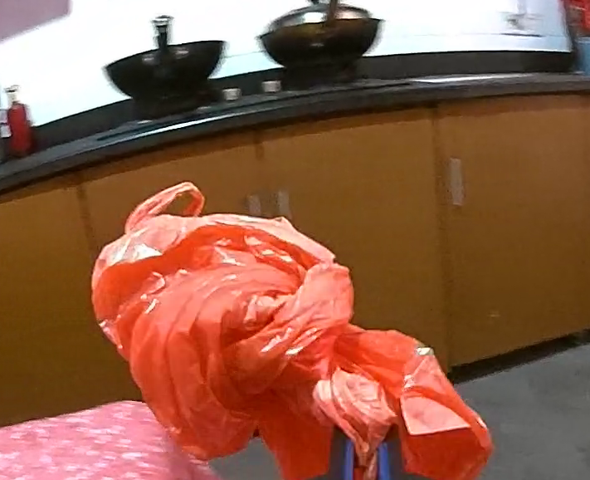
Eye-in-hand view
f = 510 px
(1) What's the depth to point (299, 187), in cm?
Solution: about 104.3 centimetres
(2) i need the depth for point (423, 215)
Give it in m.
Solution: about 1.095 metres
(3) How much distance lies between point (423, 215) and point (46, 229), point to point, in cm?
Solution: about 80.9 centimetres
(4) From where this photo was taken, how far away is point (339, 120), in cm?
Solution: about 102.2 centimetres
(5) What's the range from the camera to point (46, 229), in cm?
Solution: about 98.4 centimetres
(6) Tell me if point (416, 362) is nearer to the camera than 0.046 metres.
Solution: no
